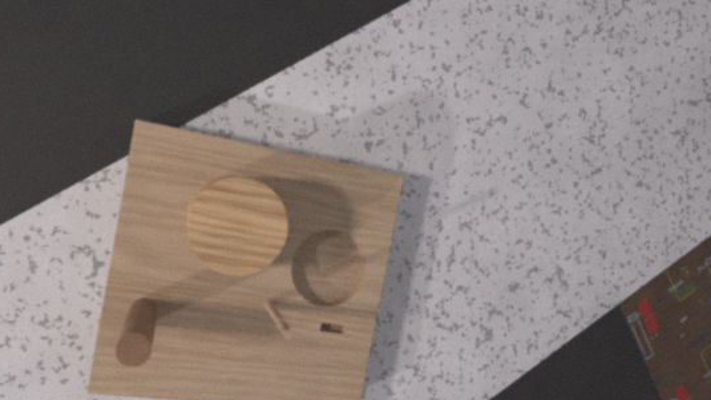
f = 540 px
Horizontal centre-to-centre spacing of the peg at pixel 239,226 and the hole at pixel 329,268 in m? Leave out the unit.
0.059
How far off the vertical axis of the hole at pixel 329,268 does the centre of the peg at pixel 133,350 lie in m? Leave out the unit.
0.097
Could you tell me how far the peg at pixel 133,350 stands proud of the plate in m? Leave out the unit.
0.060
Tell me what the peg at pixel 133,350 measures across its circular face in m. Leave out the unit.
0.014
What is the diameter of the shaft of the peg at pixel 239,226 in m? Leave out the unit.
0.044
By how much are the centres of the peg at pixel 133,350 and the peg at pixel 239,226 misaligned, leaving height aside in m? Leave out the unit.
0.062
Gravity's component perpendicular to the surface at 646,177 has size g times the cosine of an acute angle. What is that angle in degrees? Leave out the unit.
0
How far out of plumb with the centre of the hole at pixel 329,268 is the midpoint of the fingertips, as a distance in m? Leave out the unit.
0.046
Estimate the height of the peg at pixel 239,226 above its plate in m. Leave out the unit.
0.039
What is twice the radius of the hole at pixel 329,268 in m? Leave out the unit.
0.042
